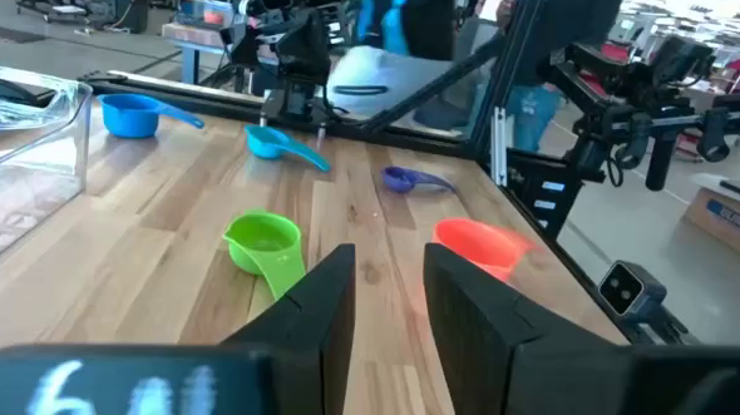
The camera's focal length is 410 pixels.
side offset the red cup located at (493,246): right by 12.5 centimetres
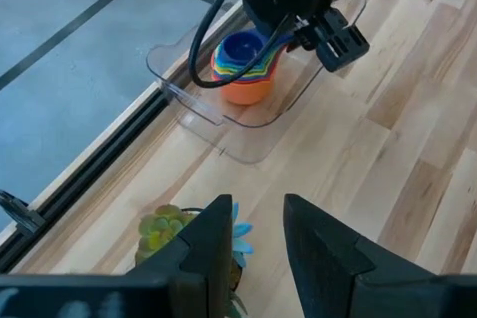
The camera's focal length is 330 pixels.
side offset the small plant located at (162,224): left by 7.5 centimetres
